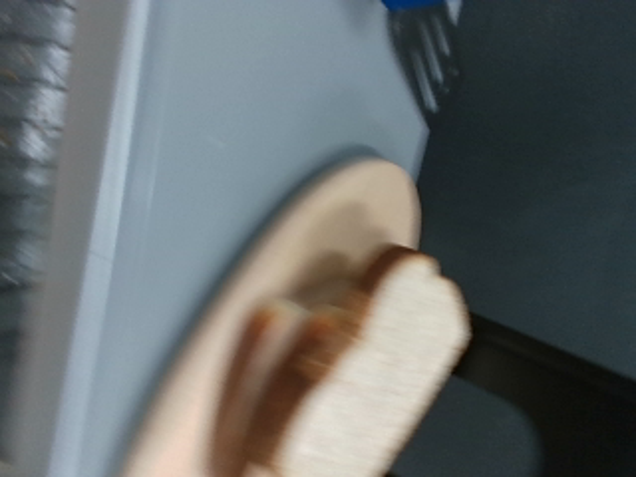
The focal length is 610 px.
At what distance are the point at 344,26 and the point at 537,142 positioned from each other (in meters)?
0.240

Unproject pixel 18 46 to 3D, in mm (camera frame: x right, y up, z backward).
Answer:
(-159, 98, -316)

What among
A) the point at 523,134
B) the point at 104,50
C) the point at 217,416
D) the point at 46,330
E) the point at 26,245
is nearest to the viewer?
the point at 104,50

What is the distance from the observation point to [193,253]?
21.4 cm

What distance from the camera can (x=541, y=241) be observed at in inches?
16.97

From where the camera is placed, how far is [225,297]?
21.8cm

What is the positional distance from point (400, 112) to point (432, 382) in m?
0.128

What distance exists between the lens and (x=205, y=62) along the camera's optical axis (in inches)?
7.53

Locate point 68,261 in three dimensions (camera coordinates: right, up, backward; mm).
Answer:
(-80, -8, -188)

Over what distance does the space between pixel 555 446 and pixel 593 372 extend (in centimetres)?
3.8

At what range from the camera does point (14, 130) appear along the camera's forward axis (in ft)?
1.075

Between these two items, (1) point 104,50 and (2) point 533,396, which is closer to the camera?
(1) point 104,50

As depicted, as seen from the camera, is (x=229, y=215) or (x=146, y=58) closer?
(x=146, y=58)

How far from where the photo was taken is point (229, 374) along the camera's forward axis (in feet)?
0.712

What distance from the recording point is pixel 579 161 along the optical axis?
0.414m

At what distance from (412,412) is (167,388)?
113mm

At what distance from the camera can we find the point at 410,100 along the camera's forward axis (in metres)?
0.297

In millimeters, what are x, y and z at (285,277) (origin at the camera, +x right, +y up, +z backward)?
(-16, -16, -232)

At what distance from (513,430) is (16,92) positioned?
393mm

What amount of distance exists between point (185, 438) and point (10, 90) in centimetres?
21.2

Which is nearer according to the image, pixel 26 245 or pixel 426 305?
pixel 426 305

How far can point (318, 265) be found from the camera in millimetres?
248

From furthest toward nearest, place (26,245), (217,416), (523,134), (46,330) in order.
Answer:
(523,134), (26,245), (217,416), (46,330)
